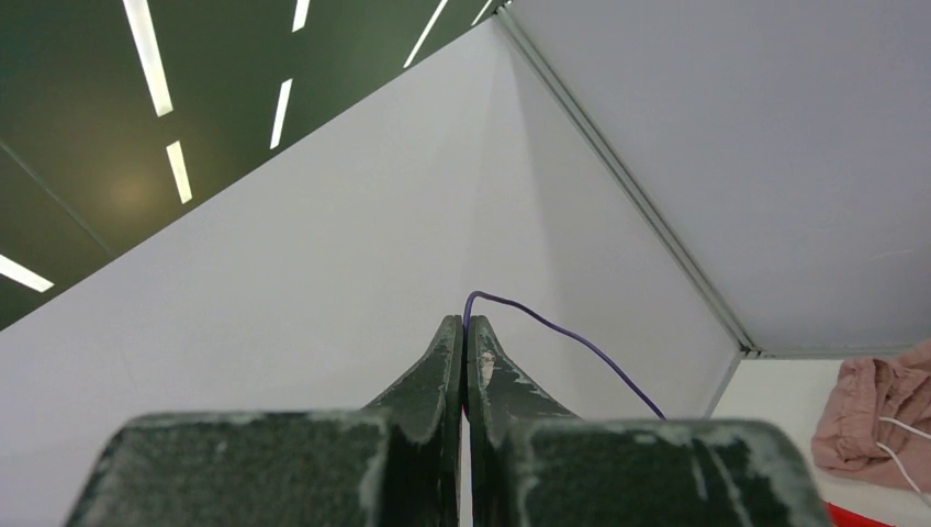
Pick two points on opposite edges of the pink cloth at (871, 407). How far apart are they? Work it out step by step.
Actual span ≈ 18.0 cm
Opposite edges: (871, 358), (871, 482)
Apparent span = 482 − 358 = 124 px
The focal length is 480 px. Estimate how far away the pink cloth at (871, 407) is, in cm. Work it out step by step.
Depth = focal length × actual span ÷ apparent span = 480 × 18.0 ÷ 124 = 69.7 cm
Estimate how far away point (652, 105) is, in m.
0.907
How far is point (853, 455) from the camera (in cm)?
68.6
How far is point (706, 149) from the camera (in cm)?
88.8
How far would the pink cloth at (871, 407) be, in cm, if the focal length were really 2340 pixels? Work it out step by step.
Depth = focal length × actual span ÷ apparent span = 2340 × 18.0 ÷ 124 = 339.7 cm
